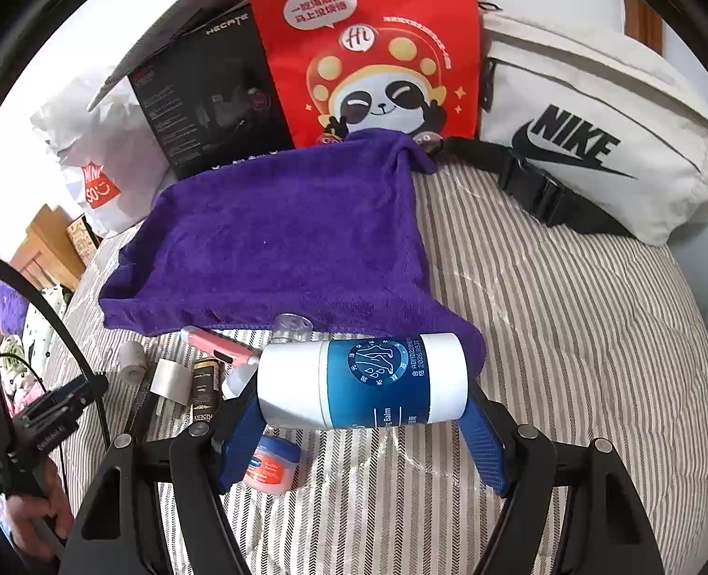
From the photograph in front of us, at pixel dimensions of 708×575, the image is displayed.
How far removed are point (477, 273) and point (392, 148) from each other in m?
0.16

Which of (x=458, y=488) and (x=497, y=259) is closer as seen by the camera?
(x=458, y=488)

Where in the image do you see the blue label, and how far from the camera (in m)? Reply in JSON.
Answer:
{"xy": [363, 382], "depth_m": 0.092}

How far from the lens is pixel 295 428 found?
0.10 meters

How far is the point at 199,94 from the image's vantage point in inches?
10.50

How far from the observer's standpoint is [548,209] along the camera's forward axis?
0.21m

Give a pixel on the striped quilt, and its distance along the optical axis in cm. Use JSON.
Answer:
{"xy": [567, 336], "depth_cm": 16.0}

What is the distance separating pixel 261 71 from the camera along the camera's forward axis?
25.2 centimetres

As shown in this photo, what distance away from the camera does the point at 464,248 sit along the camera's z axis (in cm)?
22.2

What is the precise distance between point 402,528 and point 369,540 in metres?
0.02

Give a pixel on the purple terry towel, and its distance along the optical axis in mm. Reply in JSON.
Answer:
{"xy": [284, 243], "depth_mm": 256}

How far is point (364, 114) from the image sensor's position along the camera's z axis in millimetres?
280

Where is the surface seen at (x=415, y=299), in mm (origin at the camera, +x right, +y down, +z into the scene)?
(34, 7, 158)

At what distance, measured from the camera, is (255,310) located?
0.18 metres

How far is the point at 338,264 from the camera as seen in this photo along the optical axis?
229 mm

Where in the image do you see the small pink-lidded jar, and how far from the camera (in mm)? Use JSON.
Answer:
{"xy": [271, 465], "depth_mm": 133}

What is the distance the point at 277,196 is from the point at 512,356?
28.0 centimetres

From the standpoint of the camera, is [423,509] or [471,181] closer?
[423,509]

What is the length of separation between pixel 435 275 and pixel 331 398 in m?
0.15

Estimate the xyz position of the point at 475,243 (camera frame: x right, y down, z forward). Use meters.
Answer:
(0.103, -0.038, 0.225)

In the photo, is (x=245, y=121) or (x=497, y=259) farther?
(x=245, y=121)
